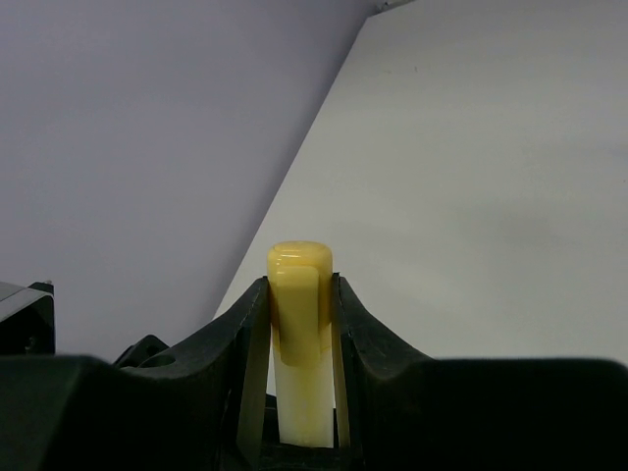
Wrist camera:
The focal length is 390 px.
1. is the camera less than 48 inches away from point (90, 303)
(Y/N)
Y.
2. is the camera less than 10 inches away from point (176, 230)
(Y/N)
N.
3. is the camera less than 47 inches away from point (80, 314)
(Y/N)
Y.
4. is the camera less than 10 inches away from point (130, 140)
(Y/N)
N.
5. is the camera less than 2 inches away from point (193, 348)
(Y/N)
N.
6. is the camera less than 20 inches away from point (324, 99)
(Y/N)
N.
